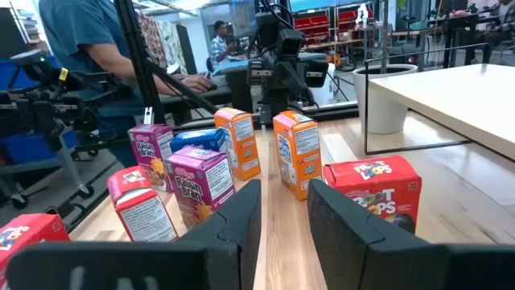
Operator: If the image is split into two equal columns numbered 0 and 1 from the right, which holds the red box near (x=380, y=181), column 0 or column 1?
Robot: Column 0
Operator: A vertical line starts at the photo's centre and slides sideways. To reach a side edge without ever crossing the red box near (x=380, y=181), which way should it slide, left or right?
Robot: Left
